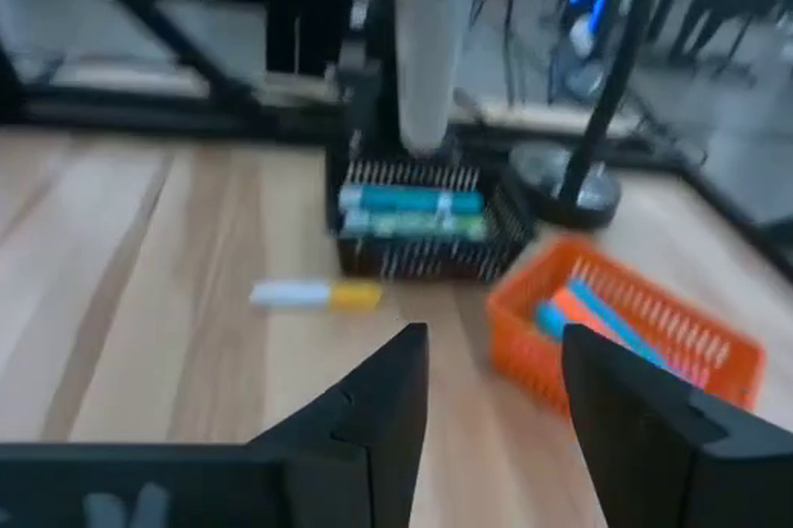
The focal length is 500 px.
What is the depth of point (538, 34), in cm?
355.1
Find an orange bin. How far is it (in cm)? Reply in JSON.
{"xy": [717, 358], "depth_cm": 32.7}
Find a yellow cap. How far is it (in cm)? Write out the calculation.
Location: (352, 296)
Endpoints: (331, 296), (380, 296)
Apparent size = 380 - 331 = 49 px
Physical size ~ 3.4 cm
Depth = focal length * physical size / apparent size = 500 * 3.4 / 49 = 34.7 cm
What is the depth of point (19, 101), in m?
0.425
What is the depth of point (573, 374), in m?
0.096
